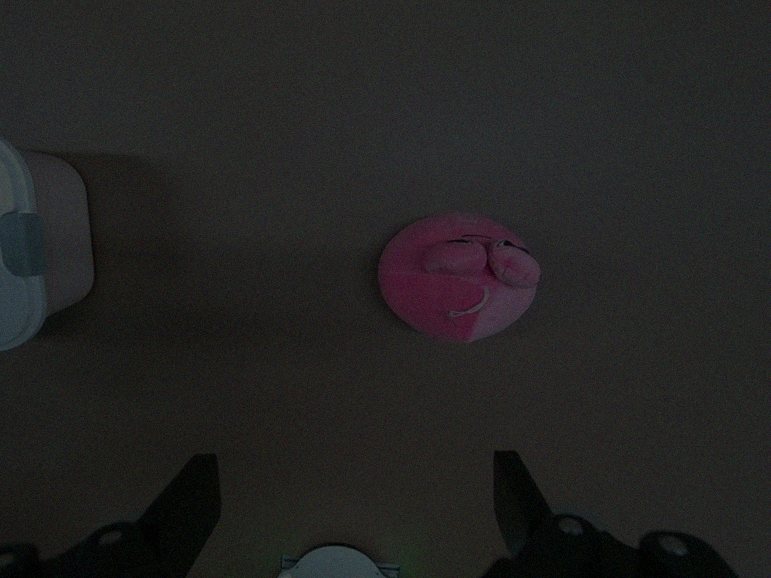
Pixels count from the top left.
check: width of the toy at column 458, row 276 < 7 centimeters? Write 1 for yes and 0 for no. 0
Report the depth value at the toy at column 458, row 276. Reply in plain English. 47.7 centimeters from the camera.
